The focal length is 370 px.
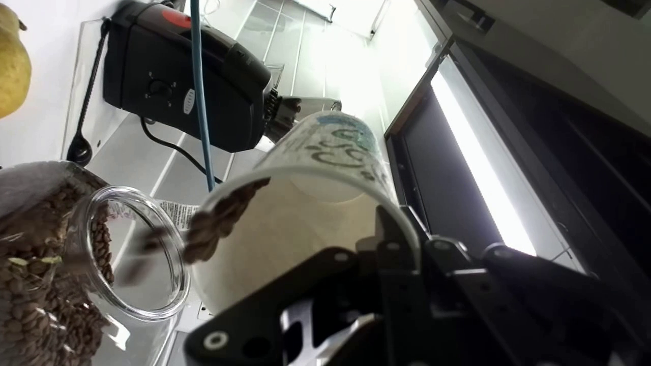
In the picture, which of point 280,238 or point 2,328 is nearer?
point 280,238

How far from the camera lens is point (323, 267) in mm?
113

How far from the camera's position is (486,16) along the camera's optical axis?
3.867ft

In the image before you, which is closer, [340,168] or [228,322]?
[228,322]

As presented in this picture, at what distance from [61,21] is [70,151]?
0.18 m

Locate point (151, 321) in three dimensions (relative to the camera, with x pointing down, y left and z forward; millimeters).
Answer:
(111, 144, 306)

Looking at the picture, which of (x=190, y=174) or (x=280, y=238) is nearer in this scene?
(x=280, y=238)

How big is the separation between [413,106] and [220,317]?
0.97m

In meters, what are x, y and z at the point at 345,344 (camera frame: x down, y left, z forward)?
(0.037, -0.004, 0.088)

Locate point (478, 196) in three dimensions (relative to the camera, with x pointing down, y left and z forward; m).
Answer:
(0.019, -0.264, 0.656)

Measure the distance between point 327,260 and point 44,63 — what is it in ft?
1.35

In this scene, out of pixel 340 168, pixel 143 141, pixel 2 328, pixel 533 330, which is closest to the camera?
pixel 533 330

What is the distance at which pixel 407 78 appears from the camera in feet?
3.61

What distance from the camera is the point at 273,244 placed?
0.20 m

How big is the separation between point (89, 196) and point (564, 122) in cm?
87.4

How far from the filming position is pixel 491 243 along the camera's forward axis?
0.60m

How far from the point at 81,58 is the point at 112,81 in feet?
0.30

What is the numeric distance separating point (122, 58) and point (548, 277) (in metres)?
0.57

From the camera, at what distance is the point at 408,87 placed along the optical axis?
3.507ft

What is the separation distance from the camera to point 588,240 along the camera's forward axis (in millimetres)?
437

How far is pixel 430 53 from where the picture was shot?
3.157ft

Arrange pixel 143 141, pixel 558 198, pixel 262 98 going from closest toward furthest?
pixel 558 198, pixel 262 98, pixel 143 141
